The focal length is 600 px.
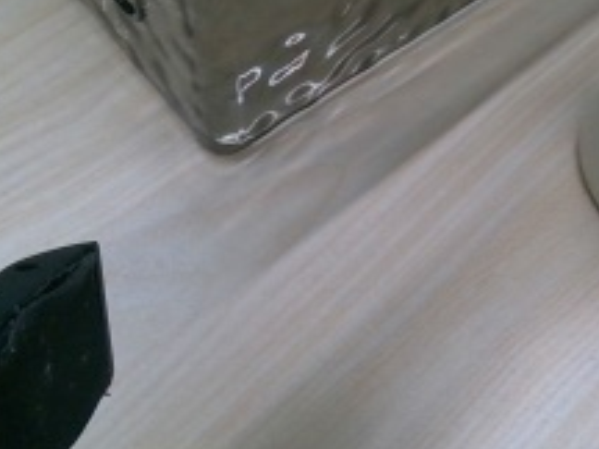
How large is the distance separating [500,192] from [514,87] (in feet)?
0.150

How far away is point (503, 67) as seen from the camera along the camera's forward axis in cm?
22.2

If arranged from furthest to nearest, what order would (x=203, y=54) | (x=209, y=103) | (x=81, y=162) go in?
1. (x=81, y=162)
2. (x=209, y=103)
3. (x=203, y=54)

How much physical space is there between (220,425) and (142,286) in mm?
46

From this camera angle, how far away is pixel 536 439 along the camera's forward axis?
16.9 cm

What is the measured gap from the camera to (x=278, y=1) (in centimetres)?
14.6

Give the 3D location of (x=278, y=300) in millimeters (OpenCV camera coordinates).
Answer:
(-6, 23, 181)

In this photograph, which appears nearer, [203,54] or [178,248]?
[203,54]

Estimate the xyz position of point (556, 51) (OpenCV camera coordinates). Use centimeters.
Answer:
(10.0, -6.7, 22.7)

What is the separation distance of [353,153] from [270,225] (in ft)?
0.127

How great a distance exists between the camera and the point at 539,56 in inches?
8.87

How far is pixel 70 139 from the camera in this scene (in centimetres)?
19.8

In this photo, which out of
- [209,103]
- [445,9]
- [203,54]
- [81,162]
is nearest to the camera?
[203,54]

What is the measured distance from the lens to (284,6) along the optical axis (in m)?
0.150

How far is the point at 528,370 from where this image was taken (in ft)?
0.581

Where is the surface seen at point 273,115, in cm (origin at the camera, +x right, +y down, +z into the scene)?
(-0.8, -3.5, 19.5)

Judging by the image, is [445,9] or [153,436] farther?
[445,9]

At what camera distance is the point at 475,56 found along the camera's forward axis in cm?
22.3

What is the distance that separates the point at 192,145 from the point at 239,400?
0.083 metres

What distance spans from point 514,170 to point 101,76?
0.474 feet

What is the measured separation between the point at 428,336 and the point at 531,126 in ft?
0.292

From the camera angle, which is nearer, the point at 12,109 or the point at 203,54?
the point at 203,54

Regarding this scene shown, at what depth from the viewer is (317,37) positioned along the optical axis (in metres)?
0.174
